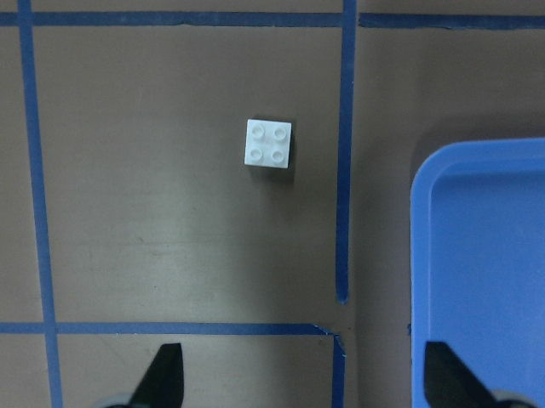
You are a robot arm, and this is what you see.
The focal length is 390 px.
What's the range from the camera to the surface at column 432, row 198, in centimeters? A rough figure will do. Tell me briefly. Maybe 31 centimetres.
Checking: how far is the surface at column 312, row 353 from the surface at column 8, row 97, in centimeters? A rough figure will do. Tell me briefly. It's about 32 centimetres.
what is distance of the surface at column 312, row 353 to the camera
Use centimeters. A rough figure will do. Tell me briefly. Its depth is about 33 centimetres.
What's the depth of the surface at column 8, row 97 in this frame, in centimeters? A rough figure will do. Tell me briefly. I'd estimate 30 centimetres.
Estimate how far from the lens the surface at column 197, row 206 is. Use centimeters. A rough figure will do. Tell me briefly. Maybe 32 centimetres.
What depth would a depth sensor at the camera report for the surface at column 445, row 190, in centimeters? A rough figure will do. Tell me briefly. It's about 31 centimetres away.
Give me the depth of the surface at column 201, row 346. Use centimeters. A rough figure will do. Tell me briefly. 33 centimetres.
